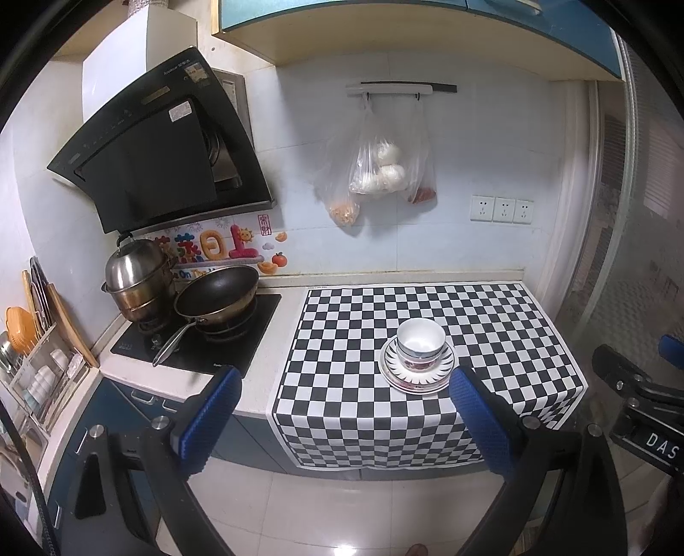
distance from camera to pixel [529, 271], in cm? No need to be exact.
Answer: around 85 cm
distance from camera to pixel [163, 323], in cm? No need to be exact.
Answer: around 91 cm
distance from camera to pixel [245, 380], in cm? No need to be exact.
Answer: around 67 cm
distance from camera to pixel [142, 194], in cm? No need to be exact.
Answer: around 67 cm
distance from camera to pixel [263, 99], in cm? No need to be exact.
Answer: around 68 cm
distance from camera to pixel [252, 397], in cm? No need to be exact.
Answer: around 62 cm
